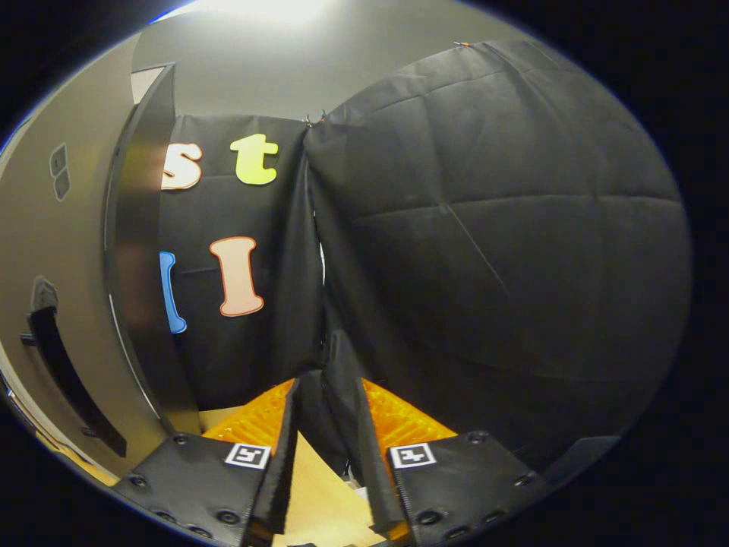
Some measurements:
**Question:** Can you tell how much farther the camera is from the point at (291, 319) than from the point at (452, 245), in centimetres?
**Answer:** approximately 38.6 cm

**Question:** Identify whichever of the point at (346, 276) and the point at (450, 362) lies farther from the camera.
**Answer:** the point at (346, 276)

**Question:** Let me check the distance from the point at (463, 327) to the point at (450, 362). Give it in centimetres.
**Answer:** approximately 11.3 cm

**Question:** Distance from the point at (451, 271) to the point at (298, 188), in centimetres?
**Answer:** approximately 68.7 cm

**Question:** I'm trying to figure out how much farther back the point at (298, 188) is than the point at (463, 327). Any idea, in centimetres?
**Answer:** approximately 39.4 cm

